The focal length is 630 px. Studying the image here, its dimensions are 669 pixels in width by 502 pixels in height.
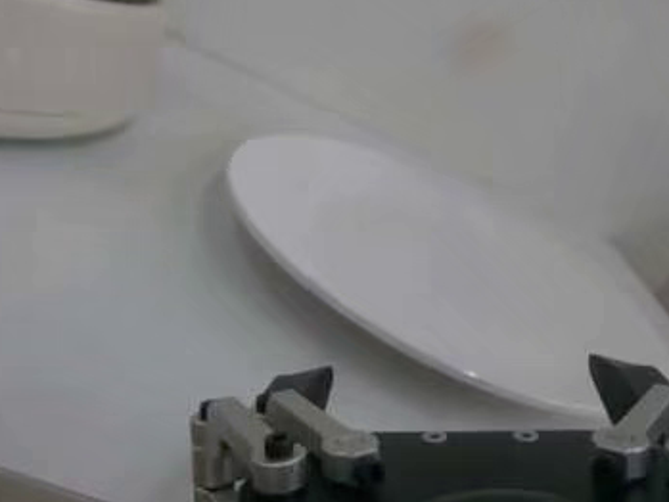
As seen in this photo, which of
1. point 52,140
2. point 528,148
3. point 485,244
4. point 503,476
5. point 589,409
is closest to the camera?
point 503,476

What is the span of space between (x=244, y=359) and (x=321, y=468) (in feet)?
0.419

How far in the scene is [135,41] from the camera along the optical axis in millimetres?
388

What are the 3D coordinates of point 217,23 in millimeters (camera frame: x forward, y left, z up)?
(731, 129, 256)

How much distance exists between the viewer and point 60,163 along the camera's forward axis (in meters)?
0.375

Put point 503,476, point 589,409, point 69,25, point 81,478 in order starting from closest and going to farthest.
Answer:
point 503,476, point 81,478, point 589,409, point 69,25

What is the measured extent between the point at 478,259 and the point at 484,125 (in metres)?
0.305

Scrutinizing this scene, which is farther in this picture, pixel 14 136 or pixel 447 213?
pixel 447 213

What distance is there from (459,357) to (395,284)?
72 millimetres

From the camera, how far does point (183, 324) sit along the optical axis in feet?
0.940

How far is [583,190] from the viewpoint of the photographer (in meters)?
0.749

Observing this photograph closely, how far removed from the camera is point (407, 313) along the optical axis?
36.1cm

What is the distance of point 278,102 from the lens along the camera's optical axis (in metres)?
0.683

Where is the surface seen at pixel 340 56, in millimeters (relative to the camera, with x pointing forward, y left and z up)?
(727, -8, 224)

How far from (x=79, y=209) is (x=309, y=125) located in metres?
0.352

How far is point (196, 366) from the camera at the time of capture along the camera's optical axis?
0.870 feet

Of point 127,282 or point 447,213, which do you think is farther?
point 447,213

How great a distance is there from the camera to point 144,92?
1.443 ft

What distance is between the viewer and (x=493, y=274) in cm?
47.0

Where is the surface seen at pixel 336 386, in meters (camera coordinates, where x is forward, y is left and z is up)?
(0.287, -0.002, -0.060)

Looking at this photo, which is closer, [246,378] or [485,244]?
[246,378]

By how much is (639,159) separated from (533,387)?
511mm

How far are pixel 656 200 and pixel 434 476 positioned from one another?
712 mm
